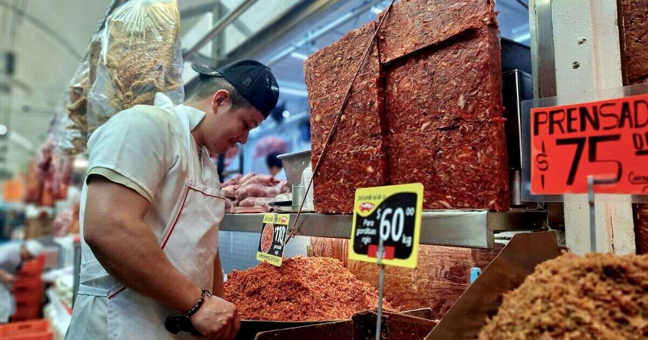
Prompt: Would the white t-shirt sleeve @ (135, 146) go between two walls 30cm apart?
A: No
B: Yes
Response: B

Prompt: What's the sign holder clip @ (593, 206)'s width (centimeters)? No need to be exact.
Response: 1cm

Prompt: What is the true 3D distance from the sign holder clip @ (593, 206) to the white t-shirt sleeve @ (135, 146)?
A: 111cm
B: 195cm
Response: A

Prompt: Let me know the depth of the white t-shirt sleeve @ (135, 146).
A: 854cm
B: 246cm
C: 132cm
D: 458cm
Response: C

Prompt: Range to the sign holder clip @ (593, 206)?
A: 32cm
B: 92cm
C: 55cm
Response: B

